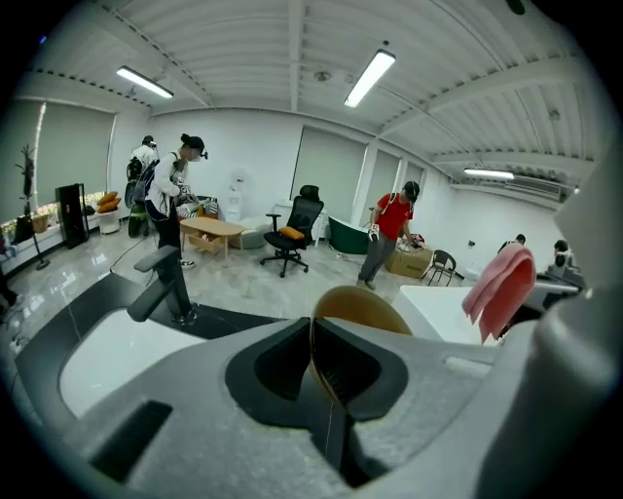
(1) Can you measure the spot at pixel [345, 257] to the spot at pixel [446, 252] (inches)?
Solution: about 85.0 inches
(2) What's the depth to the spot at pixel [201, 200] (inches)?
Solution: about 106.1 inches
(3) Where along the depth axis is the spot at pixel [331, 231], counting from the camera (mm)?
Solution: about 3134 millimetres
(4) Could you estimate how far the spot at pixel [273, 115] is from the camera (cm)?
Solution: about 249.2 centimetres
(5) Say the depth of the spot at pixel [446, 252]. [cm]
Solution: about 240.3 centimetres
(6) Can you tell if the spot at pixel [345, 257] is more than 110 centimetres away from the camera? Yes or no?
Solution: yes
